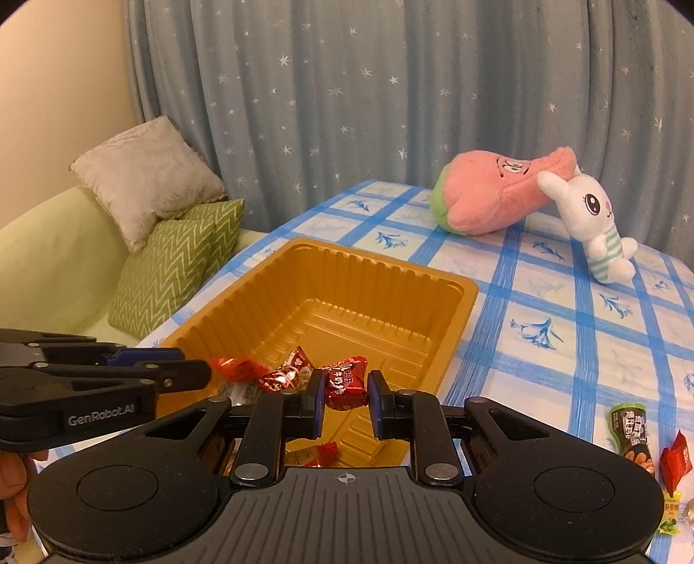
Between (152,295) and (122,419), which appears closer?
(122,419)

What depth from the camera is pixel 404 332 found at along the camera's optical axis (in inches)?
13.21

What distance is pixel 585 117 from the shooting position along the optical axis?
16.16 inches

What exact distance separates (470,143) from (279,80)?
516 millimetres

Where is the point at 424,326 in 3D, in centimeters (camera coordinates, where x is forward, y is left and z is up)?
(32.5, -8.1, -2.7)

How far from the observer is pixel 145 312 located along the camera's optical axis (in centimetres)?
77.1

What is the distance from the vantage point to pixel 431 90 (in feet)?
1.917

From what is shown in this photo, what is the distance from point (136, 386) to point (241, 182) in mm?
1063

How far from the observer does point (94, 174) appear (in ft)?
2.464

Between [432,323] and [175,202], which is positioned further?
[175,202]

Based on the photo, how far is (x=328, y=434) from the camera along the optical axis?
247 mm

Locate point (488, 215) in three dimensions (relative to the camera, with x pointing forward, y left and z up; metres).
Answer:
(0.404, -0.195, 0.116)

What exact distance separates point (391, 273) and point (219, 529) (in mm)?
297

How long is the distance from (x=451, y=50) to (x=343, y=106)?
309mm

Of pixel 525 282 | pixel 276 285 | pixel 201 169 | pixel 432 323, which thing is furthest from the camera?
pixel 201 169

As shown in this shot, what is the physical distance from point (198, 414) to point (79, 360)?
131 millimetres

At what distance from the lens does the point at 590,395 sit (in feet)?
0.783

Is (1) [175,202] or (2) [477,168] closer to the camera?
(2) [477,168]

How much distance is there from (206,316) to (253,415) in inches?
8.71

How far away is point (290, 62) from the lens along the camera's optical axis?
0.663 meters

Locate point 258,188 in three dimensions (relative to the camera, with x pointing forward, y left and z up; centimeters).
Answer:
(104.3, 30.0, 38.3)

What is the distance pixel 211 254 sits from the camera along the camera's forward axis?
872mm

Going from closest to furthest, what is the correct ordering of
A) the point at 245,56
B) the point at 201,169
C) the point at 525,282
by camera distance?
the point at 525,282, the point at 245,56, the point at 201,169
